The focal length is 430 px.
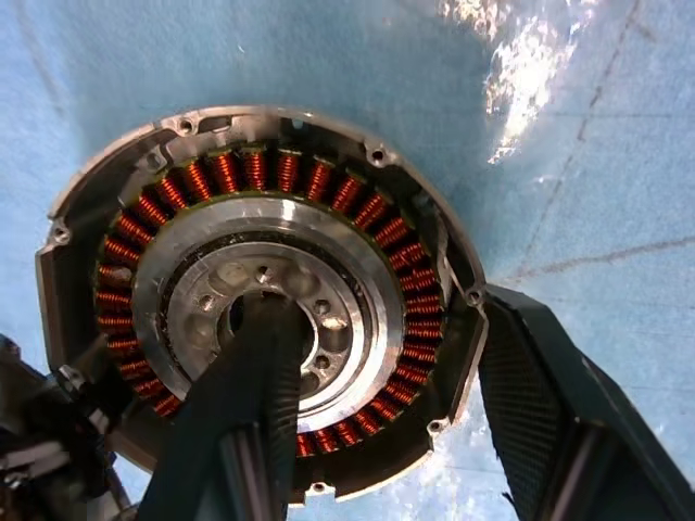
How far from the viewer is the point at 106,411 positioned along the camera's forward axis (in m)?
0.10

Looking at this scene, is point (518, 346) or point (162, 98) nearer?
point (518, 346)

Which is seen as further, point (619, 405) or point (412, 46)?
point (412, 46)

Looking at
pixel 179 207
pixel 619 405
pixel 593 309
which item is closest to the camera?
pixel 619 405

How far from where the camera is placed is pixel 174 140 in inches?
3.63

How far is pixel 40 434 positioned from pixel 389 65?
10.8 cm

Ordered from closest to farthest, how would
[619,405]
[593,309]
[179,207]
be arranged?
1. [619,405]
2. [179,207]
3. [593,309]

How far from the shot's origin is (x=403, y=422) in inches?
4.14

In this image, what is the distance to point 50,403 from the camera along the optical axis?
8.9 cm

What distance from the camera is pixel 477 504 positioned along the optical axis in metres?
0.15

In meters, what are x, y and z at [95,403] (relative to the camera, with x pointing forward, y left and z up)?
(0.097, 0.058, -0.032)

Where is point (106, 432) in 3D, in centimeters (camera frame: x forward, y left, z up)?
(9.5, 5.4, -3.9)

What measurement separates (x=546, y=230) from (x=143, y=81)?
0.11 meters

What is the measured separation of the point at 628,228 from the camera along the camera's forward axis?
10.4cm

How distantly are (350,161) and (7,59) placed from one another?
0.323 ft

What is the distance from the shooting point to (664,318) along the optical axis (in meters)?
0.11

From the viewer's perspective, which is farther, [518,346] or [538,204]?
[538,204]

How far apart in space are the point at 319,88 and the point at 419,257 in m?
0.05

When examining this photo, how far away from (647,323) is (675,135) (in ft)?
0.16

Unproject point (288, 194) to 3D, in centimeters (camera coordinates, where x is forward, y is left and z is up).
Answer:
(8.9, 1.2, 1.4)

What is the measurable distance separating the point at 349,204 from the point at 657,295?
0.09m

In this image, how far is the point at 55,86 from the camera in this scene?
0.11 meters

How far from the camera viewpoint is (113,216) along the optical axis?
100mm
